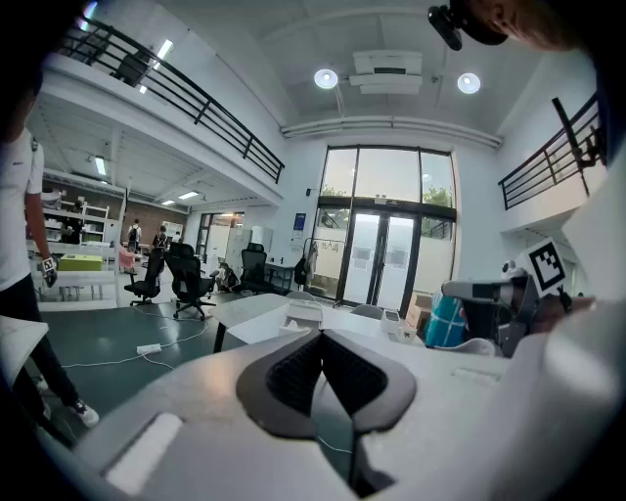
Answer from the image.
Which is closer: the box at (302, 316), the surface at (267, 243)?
box at (302, 316)
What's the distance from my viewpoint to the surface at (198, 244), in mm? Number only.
4717
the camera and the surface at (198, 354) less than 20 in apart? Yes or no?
no
